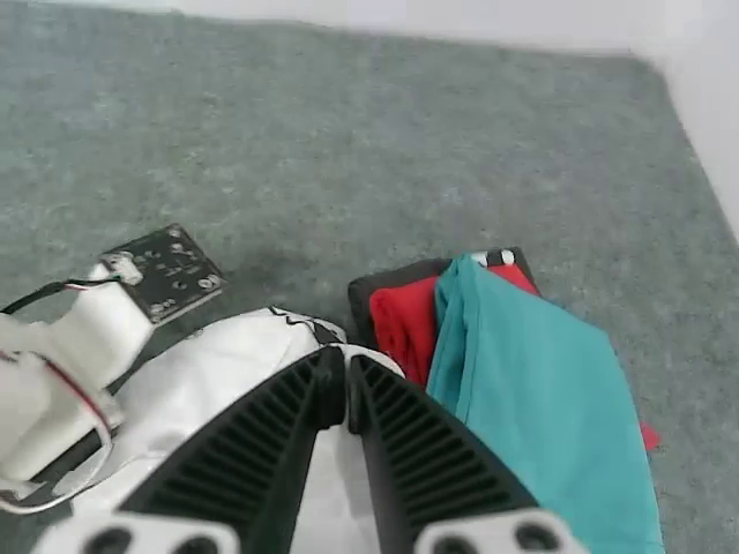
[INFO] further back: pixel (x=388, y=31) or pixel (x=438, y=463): pixel (x=388, y=31)
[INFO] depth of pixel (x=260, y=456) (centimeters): 9
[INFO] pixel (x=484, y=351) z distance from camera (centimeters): 29
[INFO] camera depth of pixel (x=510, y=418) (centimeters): 29
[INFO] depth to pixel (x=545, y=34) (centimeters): 53
